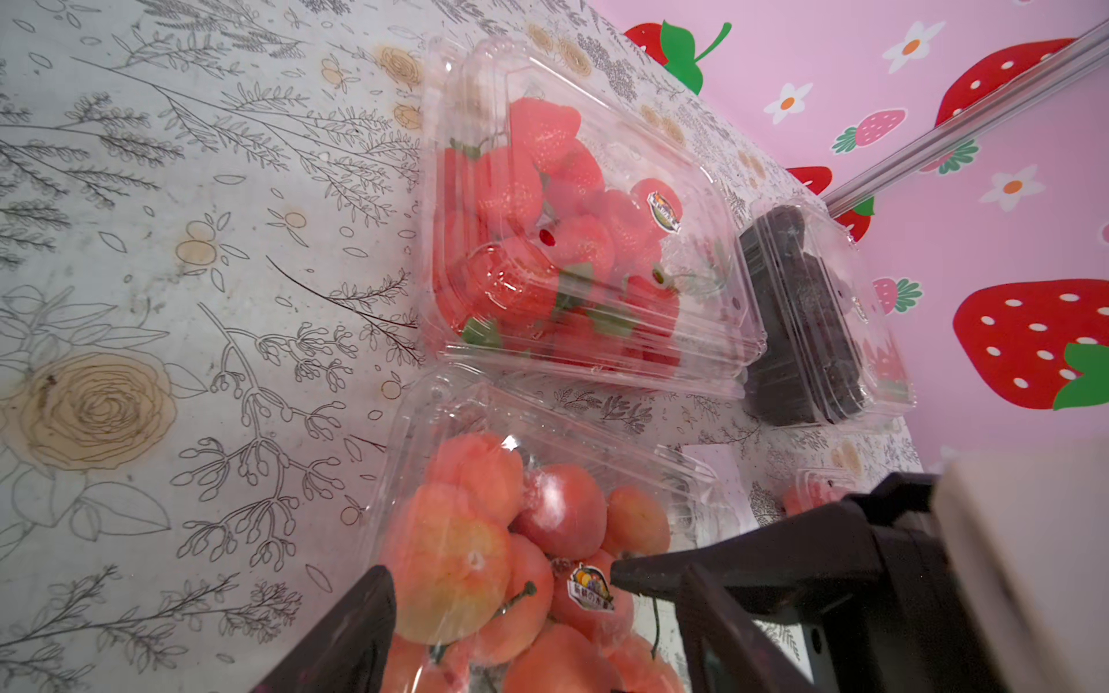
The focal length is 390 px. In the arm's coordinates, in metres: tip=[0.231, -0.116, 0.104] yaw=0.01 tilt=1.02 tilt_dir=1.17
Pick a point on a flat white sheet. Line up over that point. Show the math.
Flat white sheet: pixel (711, 457)
Where the gripper would land: (424, 566)
Offset right in the picture ≈ 0.211 m
Offset up in the picture ≈ 0.064 m
Picture right, in the arm's axes = (cos(yaw), sin(yaw)) = (cos(0.01), sin(0.01)) = (1.000, 0.010)
Picture up, in the arm's axes = (-sin(yaw), cos(yaw)) = (-0.010, 1.000)
Move = offset right × picture right + offset up × picture up = 0.211 × (1.000, 0.010) + 0.064 × (-0.010, 1.000) = (0.210, 0.066) m
Goal = tip + move = (0.231, -0.116) + (0.210, 0.066) = (0.441, -0.050) m
Length of the move = √(0.210² + 0.066²) = 0.220 m
Lined up before moving (within 0.02 m)? 0.220 ≥ 0.02, so no
